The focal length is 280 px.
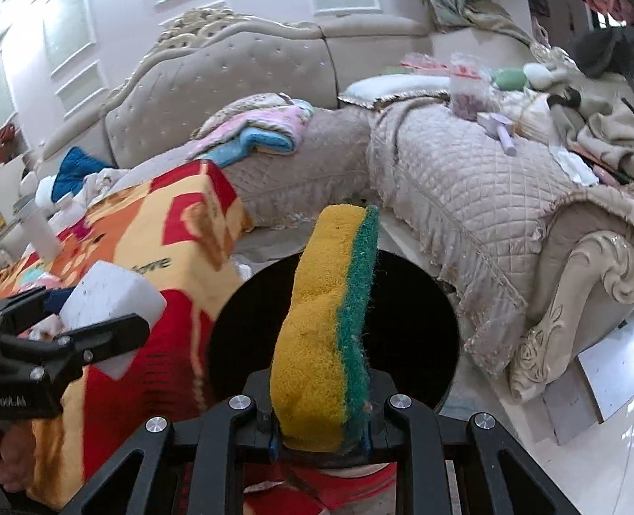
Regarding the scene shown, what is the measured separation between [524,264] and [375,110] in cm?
99.7

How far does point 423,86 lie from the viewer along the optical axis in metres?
1.107

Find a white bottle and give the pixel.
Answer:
(40, 230)

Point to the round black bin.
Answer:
(416, 338)

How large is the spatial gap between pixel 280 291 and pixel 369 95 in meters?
1.250

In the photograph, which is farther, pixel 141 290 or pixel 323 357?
pixel 141 290

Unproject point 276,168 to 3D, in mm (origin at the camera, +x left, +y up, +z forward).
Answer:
(158, 354, 1057)

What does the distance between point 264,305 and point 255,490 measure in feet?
0.623

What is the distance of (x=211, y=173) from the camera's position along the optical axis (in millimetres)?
552

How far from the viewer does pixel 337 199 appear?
119.9cm

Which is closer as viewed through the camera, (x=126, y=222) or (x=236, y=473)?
(x=236, y=473)

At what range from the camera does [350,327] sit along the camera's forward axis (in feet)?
0.242

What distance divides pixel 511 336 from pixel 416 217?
522mm

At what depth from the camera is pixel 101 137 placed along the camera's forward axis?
1.341 m

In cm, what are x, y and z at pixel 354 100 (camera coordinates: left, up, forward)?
(-20.2, 86.4, 133.7)

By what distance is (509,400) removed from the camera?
1.615ft

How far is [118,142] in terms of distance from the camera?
136.4 cm

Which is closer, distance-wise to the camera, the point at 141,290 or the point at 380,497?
the point at 141,290

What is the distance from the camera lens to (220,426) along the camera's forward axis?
62 mm
